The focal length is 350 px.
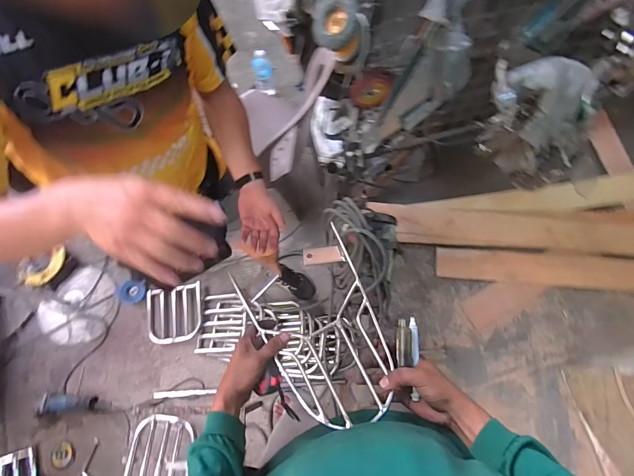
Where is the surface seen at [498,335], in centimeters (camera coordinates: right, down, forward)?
(80.3, 43.4, 152.0)

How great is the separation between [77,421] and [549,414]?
76.61 inches

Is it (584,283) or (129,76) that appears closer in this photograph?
(129,76)

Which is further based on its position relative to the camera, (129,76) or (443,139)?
(443,139)

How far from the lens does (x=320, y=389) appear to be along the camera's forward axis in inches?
57.31

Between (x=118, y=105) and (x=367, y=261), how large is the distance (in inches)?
30.43

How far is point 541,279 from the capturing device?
1.697 meters

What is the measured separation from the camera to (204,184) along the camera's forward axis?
87.3cm

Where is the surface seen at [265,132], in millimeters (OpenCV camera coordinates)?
(-220, -453, 1565)

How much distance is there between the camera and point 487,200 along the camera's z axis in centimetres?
169.2

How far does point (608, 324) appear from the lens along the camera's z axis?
1550mm

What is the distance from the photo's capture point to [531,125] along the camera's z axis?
1.017 m

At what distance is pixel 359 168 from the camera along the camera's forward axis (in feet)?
3.706

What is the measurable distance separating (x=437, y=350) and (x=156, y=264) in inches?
56.28

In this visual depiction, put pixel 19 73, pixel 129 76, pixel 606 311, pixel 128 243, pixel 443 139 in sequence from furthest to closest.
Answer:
pixel 606 311 → pixel 443 139 → pixel 129 76 → pixel 19 73 → pixel 128 243

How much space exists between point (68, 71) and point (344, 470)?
598 millimetres

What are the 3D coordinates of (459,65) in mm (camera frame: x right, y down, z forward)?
(392, -468, 983)

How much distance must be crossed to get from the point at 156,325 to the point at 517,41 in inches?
63.43

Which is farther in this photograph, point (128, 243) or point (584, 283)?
point (584, 283)

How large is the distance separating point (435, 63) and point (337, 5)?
27.8cm

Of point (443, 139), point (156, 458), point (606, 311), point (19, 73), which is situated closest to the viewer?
point (19, 73)

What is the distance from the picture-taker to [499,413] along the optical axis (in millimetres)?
1413

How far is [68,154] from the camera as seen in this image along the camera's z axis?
57.5 centimetres
